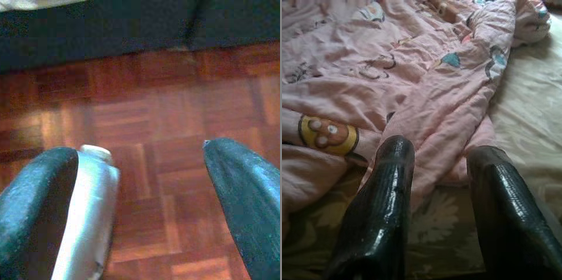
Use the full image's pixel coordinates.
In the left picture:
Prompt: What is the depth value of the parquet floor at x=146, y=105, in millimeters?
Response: Around 575 mm.

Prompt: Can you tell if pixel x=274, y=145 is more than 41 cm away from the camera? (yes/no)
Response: Yes.

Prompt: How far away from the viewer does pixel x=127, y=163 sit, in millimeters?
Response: Around 558 mm.

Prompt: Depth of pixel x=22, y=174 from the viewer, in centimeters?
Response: Around 6.9 cm.

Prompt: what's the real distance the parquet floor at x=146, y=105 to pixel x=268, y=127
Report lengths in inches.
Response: Around 12.3 in.

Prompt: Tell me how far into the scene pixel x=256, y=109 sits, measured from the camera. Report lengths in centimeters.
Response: Around 58.6 cm.

